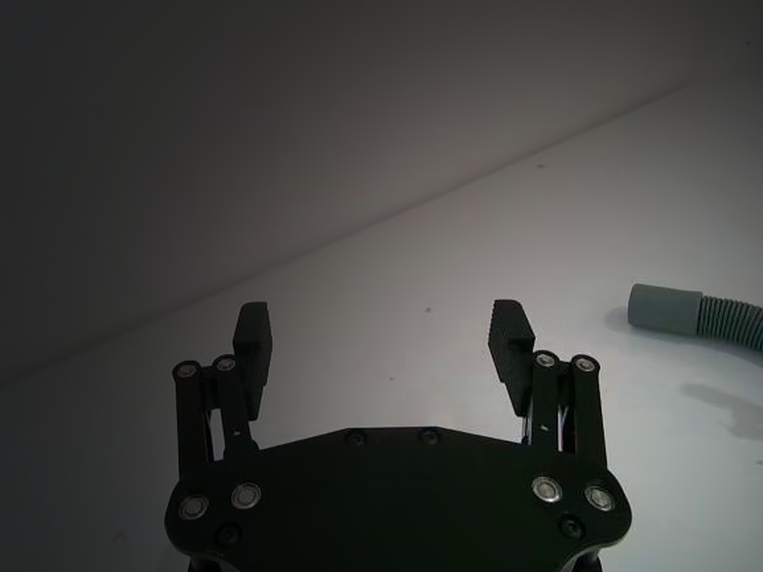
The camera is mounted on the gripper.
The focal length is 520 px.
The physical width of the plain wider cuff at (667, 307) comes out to 0.030 m.
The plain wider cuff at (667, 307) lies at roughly 0.347 m from the camera.
